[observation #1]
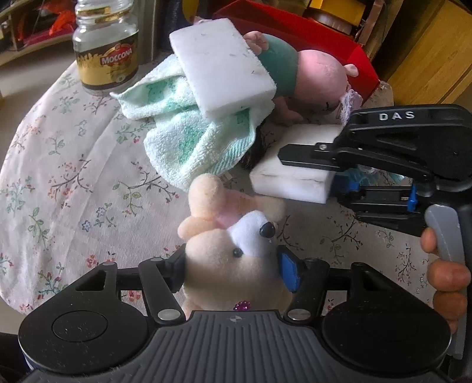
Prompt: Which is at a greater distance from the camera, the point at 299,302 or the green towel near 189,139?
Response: The green towel near 189,139.

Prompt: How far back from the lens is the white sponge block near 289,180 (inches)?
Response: 6.2 inches.

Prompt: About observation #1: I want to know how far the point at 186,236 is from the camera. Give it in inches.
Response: 5.0 inches.

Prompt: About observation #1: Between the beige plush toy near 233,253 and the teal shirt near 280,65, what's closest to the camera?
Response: The beige plush toy.

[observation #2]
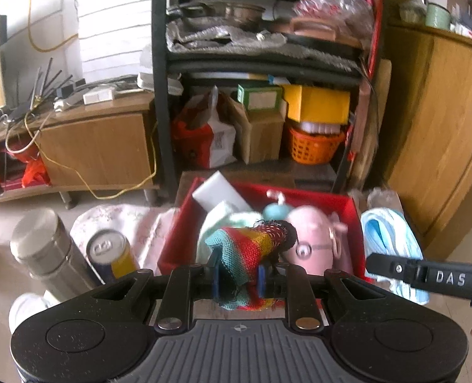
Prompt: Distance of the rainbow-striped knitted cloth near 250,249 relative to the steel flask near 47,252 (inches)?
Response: 6.7 inches.

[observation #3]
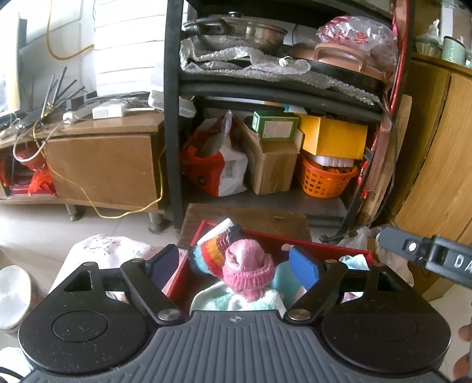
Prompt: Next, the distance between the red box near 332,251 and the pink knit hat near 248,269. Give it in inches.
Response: 6.7 inches.

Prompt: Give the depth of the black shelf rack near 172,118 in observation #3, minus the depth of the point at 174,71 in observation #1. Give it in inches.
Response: 11.9 inches.

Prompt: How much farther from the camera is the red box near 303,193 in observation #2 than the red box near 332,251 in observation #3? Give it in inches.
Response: 2.9 inches.

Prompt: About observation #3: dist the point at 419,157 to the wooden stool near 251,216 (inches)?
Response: 24.8 inches.

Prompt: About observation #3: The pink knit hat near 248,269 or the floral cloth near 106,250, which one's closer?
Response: The pink knit hat.

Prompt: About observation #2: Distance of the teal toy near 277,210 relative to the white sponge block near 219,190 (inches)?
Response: 3.9 inches.

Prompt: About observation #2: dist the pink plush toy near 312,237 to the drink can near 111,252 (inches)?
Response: 9.1 inches.

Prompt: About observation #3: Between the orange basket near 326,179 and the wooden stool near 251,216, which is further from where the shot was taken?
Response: The orange basket.

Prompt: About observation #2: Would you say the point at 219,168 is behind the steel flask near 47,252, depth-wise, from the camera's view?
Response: Yes.

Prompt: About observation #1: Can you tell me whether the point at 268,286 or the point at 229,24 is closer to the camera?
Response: The point at 268,286.

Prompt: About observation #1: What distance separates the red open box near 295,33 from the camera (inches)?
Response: 14.3 inches.

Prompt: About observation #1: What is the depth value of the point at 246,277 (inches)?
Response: 4.5 inches.

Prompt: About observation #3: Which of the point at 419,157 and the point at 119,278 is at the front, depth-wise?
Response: The point at 119,278.

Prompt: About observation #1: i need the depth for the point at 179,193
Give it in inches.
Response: 7.3 inches.

